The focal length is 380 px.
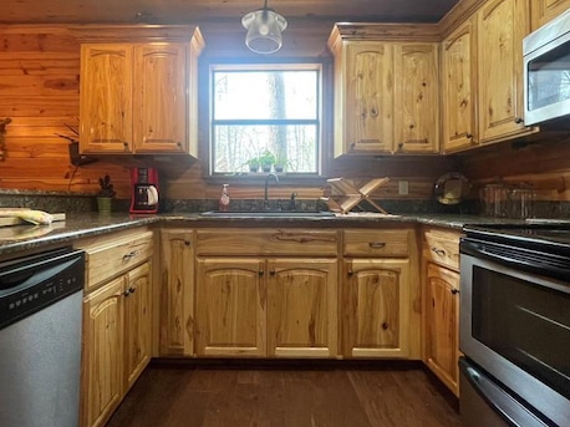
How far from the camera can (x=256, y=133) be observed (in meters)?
2.93

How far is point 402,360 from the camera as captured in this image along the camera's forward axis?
2304 millimetres

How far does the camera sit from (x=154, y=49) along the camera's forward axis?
96.2 inches

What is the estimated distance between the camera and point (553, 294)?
1.23 m

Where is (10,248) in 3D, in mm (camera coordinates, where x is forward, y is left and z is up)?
(877, 672, -85)

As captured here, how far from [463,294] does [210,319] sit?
1335 mm

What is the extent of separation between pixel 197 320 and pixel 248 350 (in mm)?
343

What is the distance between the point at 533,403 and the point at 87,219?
76.0 inches

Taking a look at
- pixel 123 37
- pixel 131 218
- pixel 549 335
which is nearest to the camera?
pixel 549 335

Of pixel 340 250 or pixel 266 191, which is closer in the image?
pixel 340 250

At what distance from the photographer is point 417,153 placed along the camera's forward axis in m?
2.60

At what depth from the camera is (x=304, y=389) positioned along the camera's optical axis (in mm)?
2040

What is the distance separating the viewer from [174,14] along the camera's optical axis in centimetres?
272

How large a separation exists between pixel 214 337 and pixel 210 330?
0.05 m

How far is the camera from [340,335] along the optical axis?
2.25 metres

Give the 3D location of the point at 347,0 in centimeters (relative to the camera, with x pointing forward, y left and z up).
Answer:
(258, -43, 149)

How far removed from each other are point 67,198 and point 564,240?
2561mm

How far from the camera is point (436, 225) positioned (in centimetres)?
203

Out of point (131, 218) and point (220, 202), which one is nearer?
point (131, 218)

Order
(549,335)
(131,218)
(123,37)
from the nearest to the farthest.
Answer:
(549,335) → (131,218) → (123,37)

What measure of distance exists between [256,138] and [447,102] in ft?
4.46

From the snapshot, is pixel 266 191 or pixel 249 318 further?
pixel 266 191

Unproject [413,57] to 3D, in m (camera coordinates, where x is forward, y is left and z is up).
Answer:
(2.55, -0.86, 1.06)
